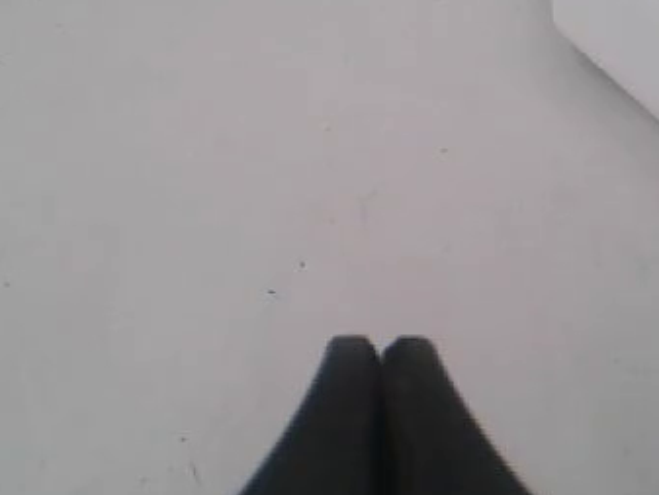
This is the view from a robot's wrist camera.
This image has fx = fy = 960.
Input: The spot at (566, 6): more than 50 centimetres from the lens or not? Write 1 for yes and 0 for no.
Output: 0
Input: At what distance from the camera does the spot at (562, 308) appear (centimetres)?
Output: 32.4 centimetres
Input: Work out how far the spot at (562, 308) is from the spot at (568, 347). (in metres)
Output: 0.018 metres
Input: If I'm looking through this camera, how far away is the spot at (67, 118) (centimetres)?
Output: 46.0 centimetres
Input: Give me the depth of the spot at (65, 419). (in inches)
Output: 12.6 inches
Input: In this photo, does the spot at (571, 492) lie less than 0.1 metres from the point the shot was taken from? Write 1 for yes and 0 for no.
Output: 0
